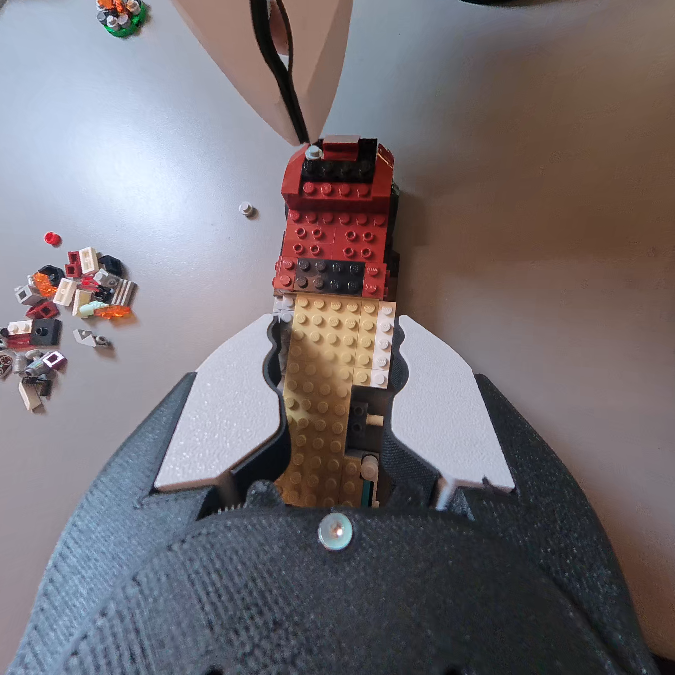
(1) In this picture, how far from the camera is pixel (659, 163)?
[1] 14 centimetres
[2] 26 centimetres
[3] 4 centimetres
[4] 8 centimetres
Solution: [1]
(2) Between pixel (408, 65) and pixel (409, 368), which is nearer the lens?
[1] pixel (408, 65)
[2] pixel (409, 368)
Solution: [2]
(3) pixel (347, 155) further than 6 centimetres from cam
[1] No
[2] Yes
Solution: [2]
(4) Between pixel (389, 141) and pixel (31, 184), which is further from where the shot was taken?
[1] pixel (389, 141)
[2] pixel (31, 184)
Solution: [2]
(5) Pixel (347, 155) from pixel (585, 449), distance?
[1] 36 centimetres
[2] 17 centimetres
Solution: [2]
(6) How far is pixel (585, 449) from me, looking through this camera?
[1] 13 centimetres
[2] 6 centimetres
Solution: [1]
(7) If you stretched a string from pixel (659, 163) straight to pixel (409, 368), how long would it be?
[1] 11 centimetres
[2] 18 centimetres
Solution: [2]
